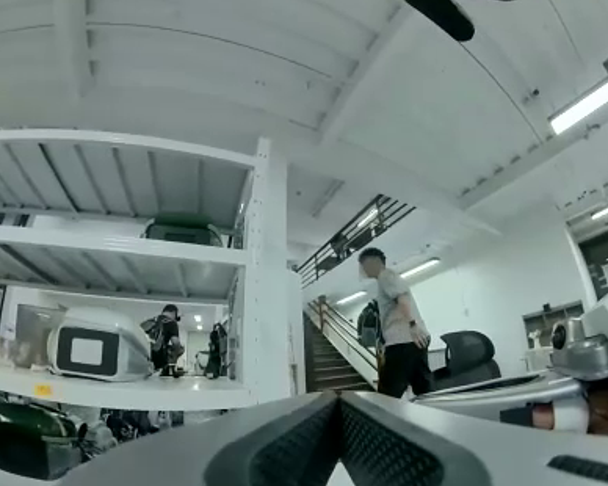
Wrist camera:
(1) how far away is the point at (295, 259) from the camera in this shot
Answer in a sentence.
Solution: The depth is 6.75 m.
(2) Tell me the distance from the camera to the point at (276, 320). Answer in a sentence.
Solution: I'd estimate 1.12 m.
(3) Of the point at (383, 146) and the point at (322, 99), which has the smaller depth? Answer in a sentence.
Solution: I'd say the point at (322, 99).
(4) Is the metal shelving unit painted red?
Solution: No, the shelving unit is white.
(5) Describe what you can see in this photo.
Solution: A person in a light T-shirt and dark trousers stands near a staircase in a white room, with another person in dark clothing farther back on the left. On the left is a tall white shelving unit holding a rounded white and black object and a dark green one. A black chair and some pale equipment are on the right, and dark textured gripper fingers show at the bottom.
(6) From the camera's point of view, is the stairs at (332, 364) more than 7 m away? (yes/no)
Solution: no
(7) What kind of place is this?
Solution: An indoor workshop or warehouse-like space
